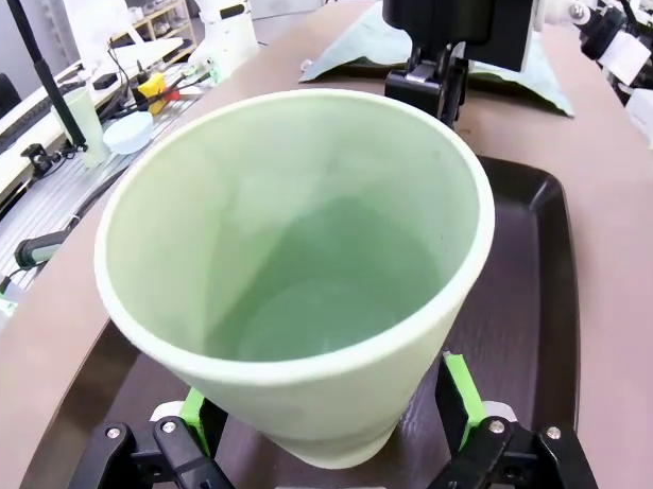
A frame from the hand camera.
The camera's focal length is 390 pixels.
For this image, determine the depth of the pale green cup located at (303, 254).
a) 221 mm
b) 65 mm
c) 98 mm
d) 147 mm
d) 147 mm
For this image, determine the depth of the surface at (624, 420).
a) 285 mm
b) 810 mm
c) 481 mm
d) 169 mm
d) 169 mm
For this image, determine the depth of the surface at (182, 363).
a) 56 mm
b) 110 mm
a) 56 mm
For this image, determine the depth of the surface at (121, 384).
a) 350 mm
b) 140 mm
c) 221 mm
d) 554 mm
c) 221 mm
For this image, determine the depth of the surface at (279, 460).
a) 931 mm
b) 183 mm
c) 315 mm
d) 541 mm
b) 183 mm
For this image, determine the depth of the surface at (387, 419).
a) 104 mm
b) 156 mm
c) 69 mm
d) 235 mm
a) 104 mm
